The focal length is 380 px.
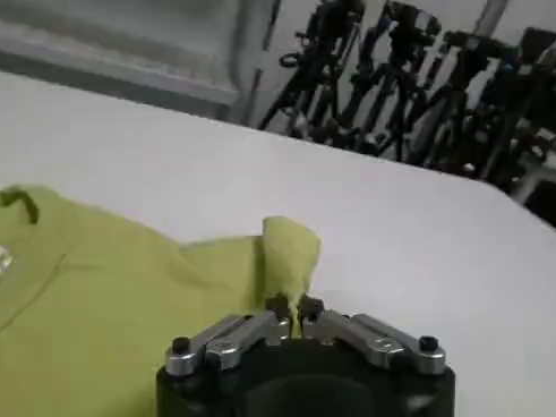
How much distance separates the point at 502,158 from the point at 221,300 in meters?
1.493

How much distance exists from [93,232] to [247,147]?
0.289 m

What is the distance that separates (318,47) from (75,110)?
87.7 cm

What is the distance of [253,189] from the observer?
1.392 ft

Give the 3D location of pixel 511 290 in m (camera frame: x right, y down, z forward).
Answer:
(0.256, 0.090, 0.410)

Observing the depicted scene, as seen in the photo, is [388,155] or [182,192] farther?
[388,155]

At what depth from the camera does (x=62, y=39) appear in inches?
37.56

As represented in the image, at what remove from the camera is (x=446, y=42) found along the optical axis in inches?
54.82

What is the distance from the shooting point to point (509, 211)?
657mm

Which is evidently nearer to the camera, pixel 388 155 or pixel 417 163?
pixel 417 163

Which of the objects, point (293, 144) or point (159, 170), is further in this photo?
point (293, 144)

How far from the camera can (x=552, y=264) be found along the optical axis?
0.510 meters

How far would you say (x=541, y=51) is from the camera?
1.642m

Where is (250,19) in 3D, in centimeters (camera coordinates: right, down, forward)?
(-8.6, -59.8, 118.9)

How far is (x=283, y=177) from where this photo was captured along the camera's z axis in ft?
1.570

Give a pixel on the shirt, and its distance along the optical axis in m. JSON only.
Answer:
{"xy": [78, 307], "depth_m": 0.220}

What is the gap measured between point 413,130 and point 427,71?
0.233 metres

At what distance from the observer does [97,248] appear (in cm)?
26.6
